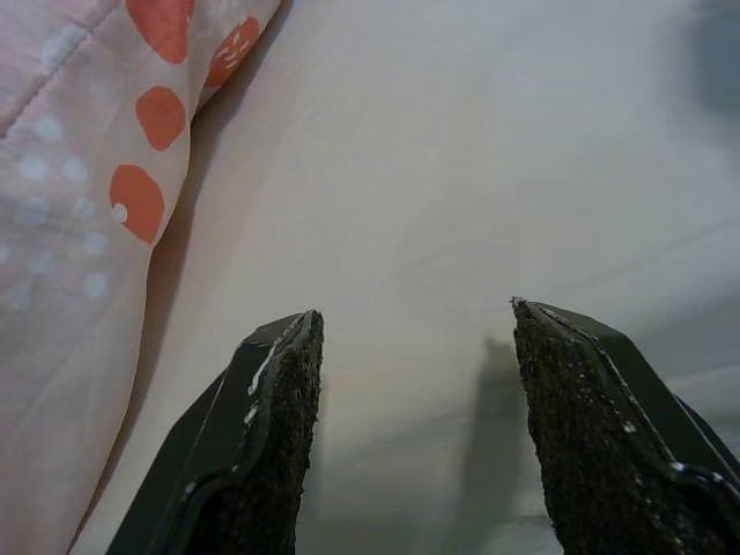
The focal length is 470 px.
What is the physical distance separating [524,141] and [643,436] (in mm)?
112

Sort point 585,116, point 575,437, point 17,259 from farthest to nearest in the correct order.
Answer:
1. point 585,116
2. point 17,259
3. point 575,437

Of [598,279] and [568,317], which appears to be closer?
[568,317]

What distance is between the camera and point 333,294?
150 mm

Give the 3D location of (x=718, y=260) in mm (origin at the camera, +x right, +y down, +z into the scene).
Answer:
(85, -5, 112)

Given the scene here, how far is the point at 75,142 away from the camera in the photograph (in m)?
0.133

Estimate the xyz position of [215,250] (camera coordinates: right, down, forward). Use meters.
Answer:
(-0.059, -0.012, 0.179)

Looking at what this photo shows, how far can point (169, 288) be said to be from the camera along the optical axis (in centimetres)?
17.5

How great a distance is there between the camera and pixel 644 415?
63 millimetres

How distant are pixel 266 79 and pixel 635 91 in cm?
15.9

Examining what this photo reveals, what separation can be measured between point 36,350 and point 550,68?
18.2 centimetres

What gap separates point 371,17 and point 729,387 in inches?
8.19

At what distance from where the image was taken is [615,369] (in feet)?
0.230

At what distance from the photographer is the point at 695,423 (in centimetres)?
6.2

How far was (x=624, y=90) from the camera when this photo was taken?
145 millimetres

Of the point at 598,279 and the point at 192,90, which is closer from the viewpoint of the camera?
the point at 598,279

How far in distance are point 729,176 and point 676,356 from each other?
52mm

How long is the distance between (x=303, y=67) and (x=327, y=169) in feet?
0.235

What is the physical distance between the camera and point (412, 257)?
5.73 inches

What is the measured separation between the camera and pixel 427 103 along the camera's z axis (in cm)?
17.7

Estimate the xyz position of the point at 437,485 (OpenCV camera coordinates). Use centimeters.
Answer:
(1.9, 5.4, 12.5)

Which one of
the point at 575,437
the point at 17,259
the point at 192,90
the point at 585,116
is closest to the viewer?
the point at 575,437

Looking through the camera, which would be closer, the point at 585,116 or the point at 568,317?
the point at 568,317
